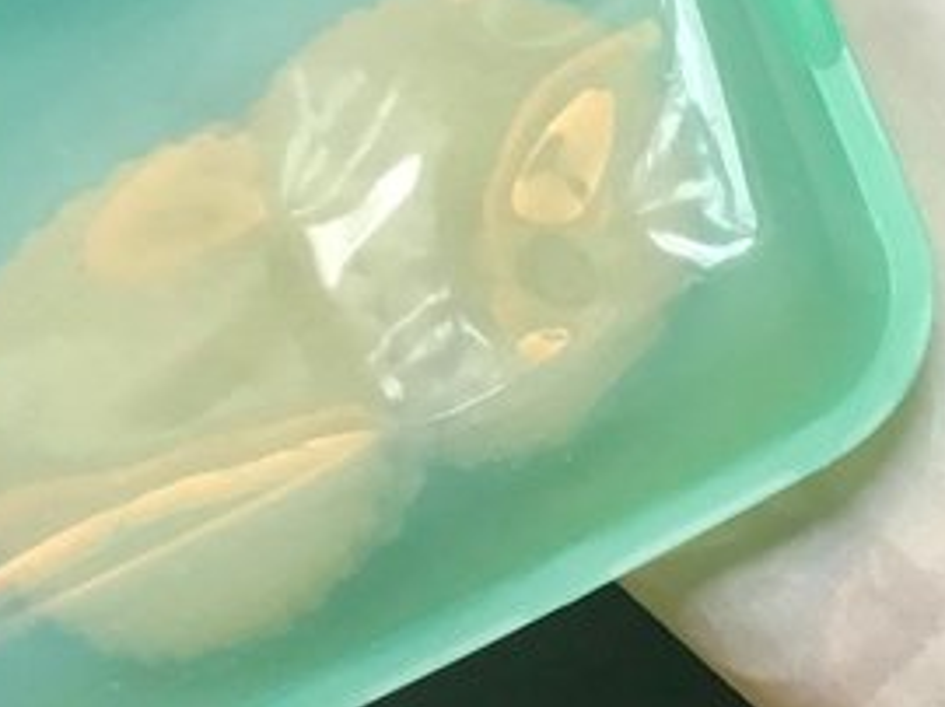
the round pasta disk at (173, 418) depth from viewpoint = 369mm.
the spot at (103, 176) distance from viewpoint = 373mm.
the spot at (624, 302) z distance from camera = 376mm.
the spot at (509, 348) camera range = 374mm.
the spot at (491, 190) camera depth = 372mm.
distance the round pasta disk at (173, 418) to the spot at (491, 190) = 40mm.
